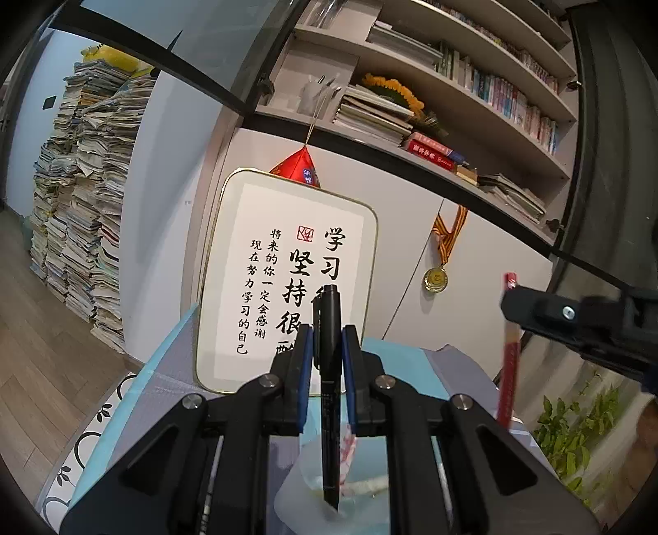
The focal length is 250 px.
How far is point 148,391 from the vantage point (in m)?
0.180

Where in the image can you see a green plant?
[576,436]

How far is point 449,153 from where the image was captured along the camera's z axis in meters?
0.523

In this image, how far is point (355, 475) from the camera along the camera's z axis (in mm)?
182

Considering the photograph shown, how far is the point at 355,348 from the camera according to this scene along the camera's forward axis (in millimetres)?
98

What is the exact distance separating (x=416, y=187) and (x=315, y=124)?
0.271 m

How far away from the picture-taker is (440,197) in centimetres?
54.2

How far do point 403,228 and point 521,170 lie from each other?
0.694 m

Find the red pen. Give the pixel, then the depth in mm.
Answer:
(508, 362), 94 mm

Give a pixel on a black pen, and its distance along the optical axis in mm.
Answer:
(329, 395), 104 mm

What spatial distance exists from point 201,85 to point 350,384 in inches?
16.95

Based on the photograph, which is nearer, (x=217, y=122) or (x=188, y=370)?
(x=188, y=370)

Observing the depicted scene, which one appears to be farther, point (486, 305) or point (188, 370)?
point (486, 305)

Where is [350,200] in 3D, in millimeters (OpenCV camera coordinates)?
(24, -83, 299)

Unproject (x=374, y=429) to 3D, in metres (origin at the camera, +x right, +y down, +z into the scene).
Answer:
(0.013, 0.049, 0.065)

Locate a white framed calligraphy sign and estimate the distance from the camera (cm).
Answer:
[288,280], 26.1 cm

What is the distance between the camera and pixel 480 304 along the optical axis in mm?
634

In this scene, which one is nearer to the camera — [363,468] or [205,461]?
[205,461]

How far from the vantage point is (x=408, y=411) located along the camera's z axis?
6.3cm

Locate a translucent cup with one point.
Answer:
[313,498]

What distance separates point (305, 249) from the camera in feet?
0.888

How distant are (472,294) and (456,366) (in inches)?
10.47
